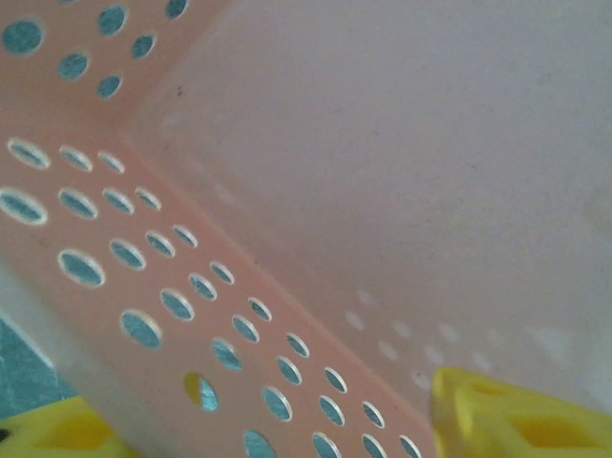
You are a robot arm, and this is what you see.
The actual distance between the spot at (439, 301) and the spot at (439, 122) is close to 6 centimetres.
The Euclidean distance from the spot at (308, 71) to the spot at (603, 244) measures 11 centimetres.
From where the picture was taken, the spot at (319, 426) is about 9 centimetres away.
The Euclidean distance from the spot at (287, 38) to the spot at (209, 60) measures 3 centimetres.
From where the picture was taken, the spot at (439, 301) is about 14 centimetres away.
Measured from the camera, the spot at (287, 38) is 14 centimetres away.
